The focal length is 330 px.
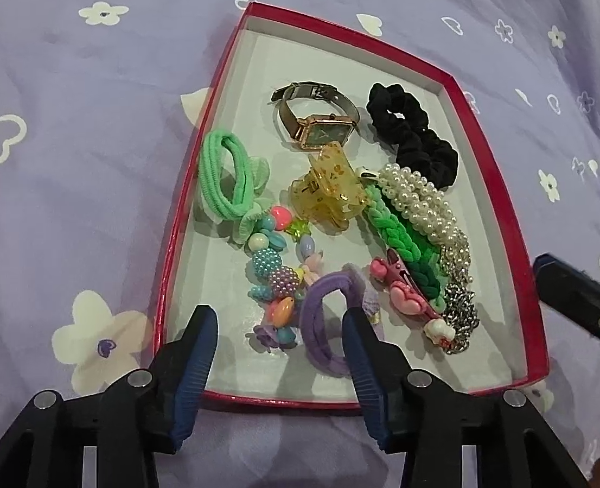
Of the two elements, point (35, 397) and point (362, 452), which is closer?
point (35, 397)

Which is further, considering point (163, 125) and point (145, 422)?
point (163, 125)

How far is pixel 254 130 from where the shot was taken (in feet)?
0.64

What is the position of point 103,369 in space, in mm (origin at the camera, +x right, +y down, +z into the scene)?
(-74, 49, 106)

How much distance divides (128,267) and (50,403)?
0.258 ft

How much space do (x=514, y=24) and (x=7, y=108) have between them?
0.69 meters

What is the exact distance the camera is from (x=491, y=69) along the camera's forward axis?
1.182 ft

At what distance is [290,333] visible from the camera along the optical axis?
13.9 centimetres

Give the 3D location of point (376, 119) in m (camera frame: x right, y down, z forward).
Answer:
(0.055, -0.086, 0.219)

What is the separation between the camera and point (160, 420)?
68mm

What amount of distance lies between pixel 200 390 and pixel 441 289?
0.14m

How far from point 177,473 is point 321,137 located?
191 mm

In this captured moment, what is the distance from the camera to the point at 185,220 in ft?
0.44

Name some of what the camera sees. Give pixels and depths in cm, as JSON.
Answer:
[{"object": "watch", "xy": [319, 125], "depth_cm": 19.1}, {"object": "red-rimmed tray", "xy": [490, 166], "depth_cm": 23.4}]

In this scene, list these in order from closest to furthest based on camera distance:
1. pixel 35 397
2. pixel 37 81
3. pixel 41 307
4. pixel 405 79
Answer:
pixel 35 397, pixel 41 307, pixel 37 81, pixel 405 79

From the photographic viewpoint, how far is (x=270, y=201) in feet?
0.56

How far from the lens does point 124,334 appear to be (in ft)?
0.38

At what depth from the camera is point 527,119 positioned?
0.35 meters
